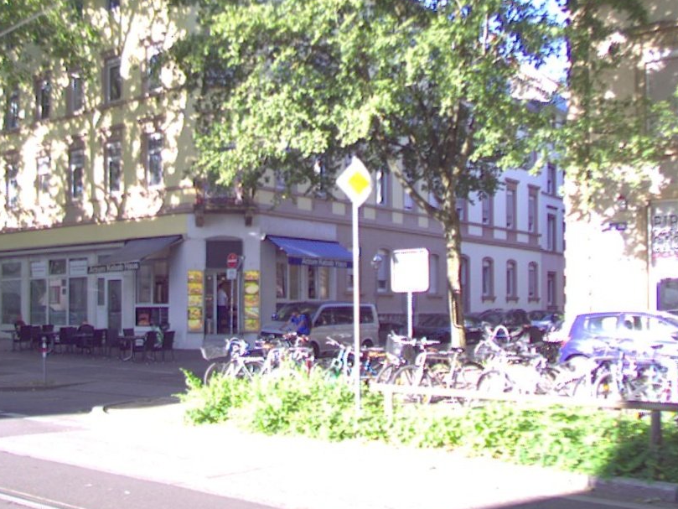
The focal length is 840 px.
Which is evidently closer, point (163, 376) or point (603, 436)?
point (603, 436)

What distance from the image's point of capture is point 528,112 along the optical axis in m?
18.0

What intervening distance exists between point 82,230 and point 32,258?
3787 millimetres

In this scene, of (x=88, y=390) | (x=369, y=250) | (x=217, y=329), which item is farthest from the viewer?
(x=369, y=250)

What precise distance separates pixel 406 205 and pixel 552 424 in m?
30.5

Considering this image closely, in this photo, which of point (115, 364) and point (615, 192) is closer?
point (615, 192)

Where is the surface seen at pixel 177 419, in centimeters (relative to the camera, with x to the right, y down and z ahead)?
(-235, 231, 1180)

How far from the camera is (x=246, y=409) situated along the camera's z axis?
35.5 ft

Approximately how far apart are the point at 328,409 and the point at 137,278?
2234 centimetres

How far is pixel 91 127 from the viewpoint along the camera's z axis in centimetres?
3277

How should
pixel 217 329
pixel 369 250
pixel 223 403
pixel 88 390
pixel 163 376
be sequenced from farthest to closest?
pixel 369 250, pixel 217 329, pixel 163 376, pixel 88 390, pixel 223 403

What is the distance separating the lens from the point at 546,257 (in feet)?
167

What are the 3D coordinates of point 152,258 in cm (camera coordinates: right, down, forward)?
(-717, 14, 3143)

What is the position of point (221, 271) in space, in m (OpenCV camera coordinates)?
(-4.30, 0.58, 30.05)

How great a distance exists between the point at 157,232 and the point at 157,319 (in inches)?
123

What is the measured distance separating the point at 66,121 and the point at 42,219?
13.9 feet

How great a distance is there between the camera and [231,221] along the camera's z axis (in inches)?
1171

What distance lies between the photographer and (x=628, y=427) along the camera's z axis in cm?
813

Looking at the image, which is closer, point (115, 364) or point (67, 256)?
point (115, 364)

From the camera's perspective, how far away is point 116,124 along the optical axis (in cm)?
3190

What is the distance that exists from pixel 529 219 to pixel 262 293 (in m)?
24.0

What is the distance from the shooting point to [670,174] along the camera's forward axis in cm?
2018

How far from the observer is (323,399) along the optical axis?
11.0 meters
